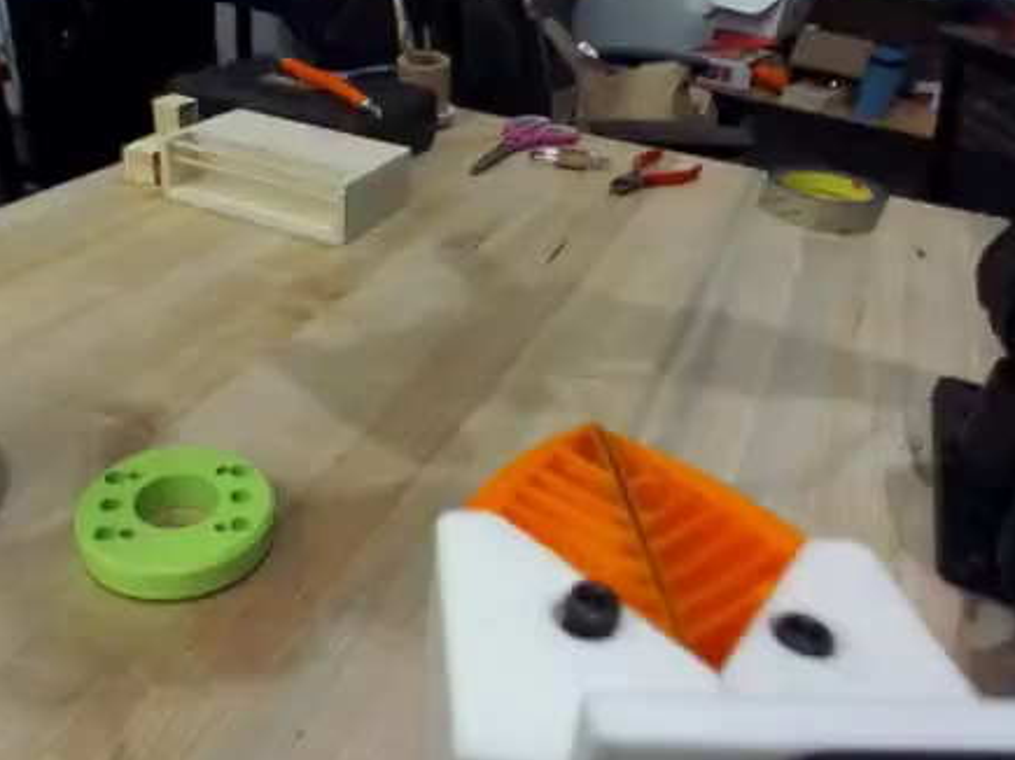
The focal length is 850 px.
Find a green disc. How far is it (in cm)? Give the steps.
Position in the image: (173, 525)
Opposite edges: (75, 523), (271, 523)
Size in pixels = 271 - 75 = 196 px
Real size ≈ 8.5 cm
Depth = focal length · real size / size in pixels = 850 · 8.5 / 196 = 36.9 cm
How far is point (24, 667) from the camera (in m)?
0.330
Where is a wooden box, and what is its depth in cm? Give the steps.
Position in the image: (306, 178)
Opposite edges: (164, 148), (405, 203)
Size in pixels = √((405 - 164)² + (203 - 148)²) = 247 px
Real size ≈ 21.5 cm
Depth = focal length · real size / size in pixels = 850 · 21.5 / 247 = 74.0 cm
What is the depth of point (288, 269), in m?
0.638
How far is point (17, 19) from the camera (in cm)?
202.8
